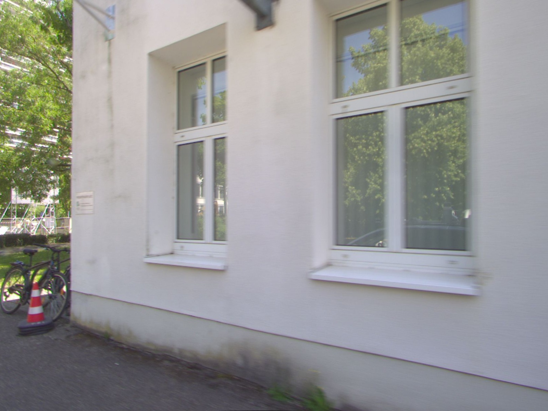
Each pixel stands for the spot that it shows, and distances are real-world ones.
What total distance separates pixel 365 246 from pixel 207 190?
221 centimetres

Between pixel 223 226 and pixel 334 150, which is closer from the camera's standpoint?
pixel 334 150

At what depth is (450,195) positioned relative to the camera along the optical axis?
2962mm

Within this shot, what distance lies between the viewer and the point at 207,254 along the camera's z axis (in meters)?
3.81

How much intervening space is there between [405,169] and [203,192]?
268 cm

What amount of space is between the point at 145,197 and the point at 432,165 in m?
3.00

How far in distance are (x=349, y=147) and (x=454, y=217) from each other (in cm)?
116

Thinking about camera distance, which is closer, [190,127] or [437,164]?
[437,164]

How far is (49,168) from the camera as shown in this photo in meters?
19.1

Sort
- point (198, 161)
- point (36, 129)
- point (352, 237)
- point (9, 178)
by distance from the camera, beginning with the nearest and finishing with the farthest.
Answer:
1. point (352, 237)
2. point (198, 161)
3. point (36, 129)
4. point (9, 178)

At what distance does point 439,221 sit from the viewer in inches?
121

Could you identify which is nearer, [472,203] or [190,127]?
[472,203]

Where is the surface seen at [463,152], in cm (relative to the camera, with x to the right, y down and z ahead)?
(166, -44, 304)

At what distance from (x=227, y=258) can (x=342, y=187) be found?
1.42 meters

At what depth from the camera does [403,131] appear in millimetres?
2841

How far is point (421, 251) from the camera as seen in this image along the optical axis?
8.88 feet

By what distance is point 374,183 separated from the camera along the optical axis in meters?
3.39

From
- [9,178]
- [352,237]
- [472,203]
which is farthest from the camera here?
[9,178]

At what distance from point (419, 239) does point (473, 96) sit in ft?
4.03

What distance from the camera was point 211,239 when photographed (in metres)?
3.79

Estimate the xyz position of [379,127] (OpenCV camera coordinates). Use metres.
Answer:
(1.04, -0.74, 3.40)

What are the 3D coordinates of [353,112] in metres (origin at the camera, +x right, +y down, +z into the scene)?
(0.71, -0.80, 3.05)

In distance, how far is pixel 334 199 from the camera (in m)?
3.09
